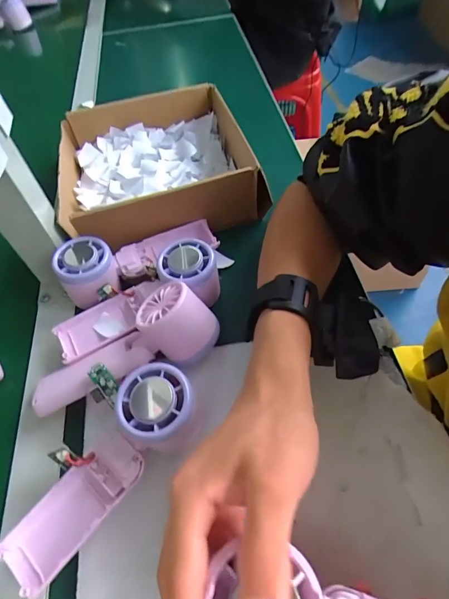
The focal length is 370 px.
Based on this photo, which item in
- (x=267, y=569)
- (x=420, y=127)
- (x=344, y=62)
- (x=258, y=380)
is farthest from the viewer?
(x=344, y=62)

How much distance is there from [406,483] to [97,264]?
1.032 feet

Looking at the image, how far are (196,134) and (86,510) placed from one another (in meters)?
0.44

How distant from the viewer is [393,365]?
323mm

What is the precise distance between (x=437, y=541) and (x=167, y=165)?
0.46 metres

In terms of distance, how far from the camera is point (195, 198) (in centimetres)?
38.8

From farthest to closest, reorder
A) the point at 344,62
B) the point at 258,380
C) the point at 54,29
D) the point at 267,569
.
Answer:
the point at 344,62
the point at 54,29
the point at 258,380
the point at 267,569

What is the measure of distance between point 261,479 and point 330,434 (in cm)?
14.9

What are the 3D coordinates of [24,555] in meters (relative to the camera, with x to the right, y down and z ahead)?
(-0.132, 0.169, 0.244)

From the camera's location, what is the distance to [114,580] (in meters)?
0.25

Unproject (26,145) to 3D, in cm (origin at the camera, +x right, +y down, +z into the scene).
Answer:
(-55.3, -43.0, 103.0)

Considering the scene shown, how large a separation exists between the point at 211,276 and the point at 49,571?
0.25 metres

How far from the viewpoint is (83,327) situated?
1.168ft

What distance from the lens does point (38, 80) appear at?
907 mm

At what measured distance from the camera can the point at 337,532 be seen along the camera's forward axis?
0.26m

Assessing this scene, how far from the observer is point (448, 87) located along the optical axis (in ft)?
0.78

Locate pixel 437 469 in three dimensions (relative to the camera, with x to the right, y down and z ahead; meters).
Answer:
(0.153, 0.122, 0.265)

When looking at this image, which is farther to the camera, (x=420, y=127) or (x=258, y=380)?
(x=420, y=127)

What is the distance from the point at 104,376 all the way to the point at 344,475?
0.20 metres

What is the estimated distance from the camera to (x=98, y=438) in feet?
0.93

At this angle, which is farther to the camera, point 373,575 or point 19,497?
point 19,497

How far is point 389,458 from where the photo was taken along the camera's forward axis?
0.27 metres

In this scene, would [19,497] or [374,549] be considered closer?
[374,549]
